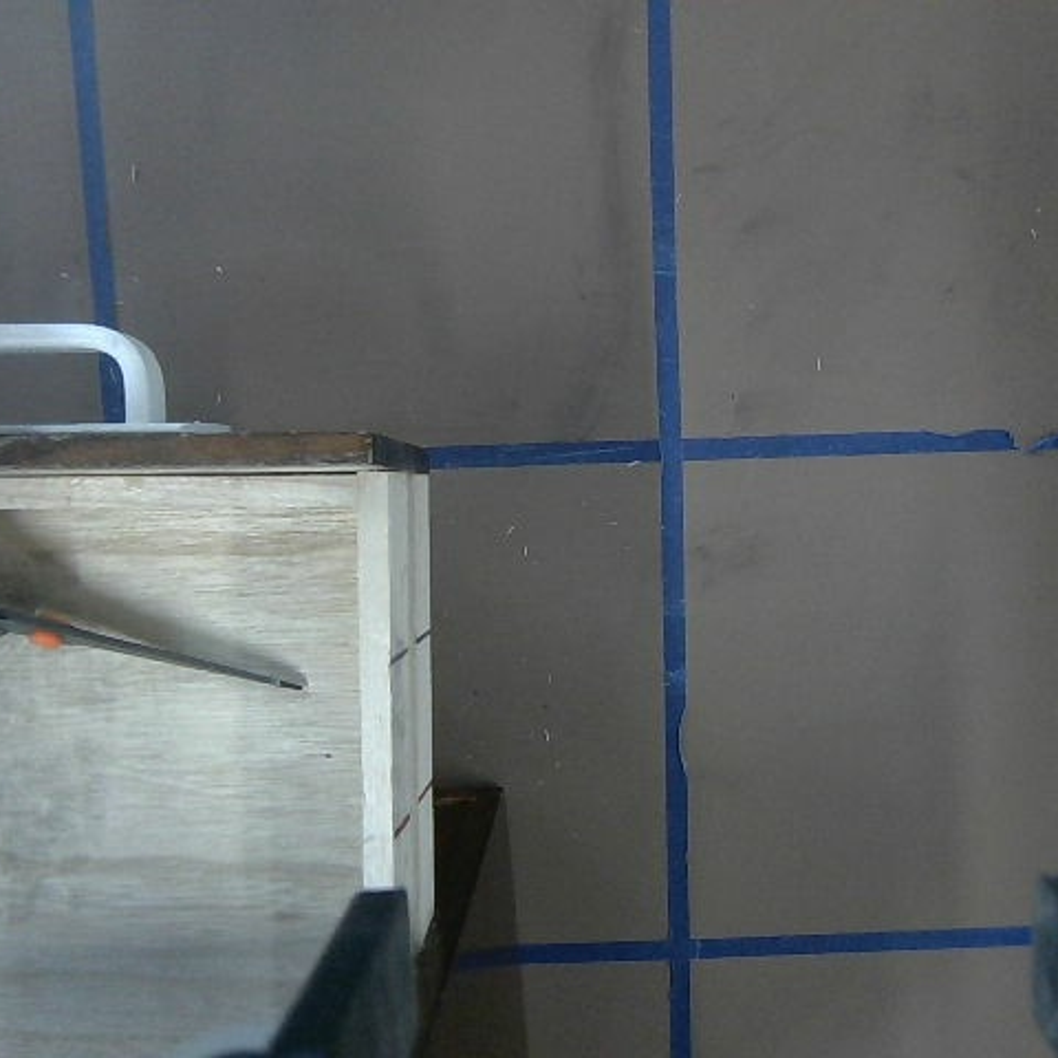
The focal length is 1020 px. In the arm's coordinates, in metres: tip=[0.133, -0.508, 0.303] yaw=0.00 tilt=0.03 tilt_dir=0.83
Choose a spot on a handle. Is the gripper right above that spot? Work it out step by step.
Handle: at (29, 340)
Spot straight below the gripper: (657, 607)
Gap right in the image ≈ -0.198 m
Gap up in the image ≈ 0.109 m
Image right, in the arm's axes = (cos(yaw), sin(yaw)) = (cos(0.00), sin(0.00)) = (1.000, 0.000)
Image up, in the arm's axes = (-sin(yaw), cos(yaw)) = (0.000, 1.000)
Move = gap right * image right + gap up * image up = -0.198 * (1.000, 0.000) + 0.109 * (0.000, 1.000) = (-0.198, 0.109) m
Target = tip + move = (0.133, -0.508) + (-0.198, 0.109) = (-0.065, -0.399) m
Distance to move = sqrt((-0.198)^2 + 0.109^2) = 0.226 m
Lined up (within 0.02 m)? 0.226 >= 0.02, so no
